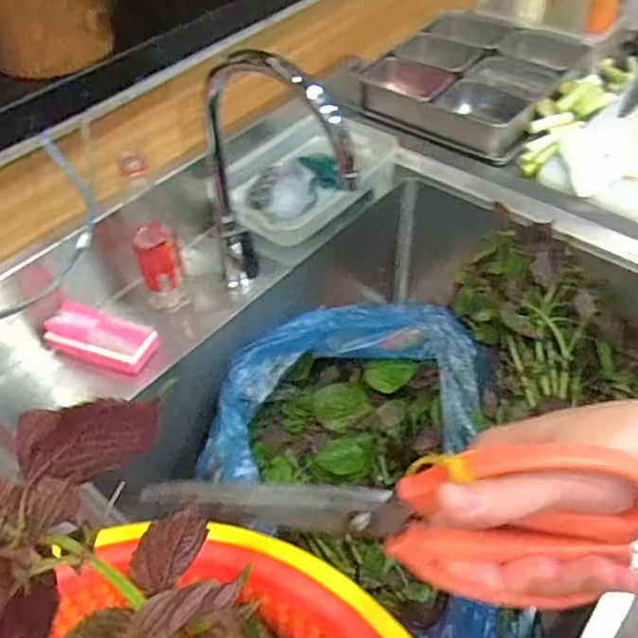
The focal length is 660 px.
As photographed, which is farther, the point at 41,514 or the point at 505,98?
the point at 505,98

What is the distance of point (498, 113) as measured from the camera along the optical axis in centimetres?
108.7

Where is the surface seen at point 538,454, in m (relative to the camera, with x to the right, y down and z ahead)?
(0.088, 0.055, 0.265)

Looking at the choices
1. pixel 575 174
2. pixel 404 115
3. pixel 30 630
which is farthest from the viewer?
pixel 404 115

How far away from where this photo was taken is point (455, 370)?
0.88 meters

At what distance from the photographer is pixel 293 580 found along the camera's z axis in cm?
42.7

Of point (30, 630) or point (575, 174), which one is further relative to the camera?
point (575, 174)

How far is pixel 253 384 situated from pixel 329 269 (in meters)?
0.42

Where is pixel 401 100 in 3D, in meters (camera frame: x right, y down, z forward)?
(0.135, -0.356, 1.071)

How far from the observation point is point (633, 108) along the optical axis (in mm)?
1072

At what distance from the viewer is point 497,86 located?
1080mm

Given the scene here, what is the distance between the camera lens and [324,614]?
0.42m

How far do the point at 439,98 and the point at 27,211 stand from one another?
2.253ft

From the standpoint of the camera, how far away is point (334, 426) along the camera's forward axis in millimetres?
937

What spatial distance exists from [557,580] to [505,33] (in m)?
1.12

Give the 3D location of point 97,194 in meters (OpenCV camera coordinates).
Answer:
(-0.265, -0.148, 0.782)

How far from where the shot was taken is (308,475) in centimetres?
86.5

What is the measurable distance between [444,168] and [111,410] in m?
0.84

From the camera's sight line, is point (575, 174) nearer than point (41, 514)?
No

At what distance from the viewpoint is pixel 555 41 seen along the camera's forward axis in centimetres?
115.8

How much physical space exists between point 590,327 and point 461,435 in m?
0.25

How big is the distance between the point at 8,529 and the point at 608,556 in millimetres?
252

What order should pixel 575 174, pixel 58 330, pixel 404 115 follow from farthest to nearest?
pixel 404 115 > pixel 575 174 > pixel 58 330
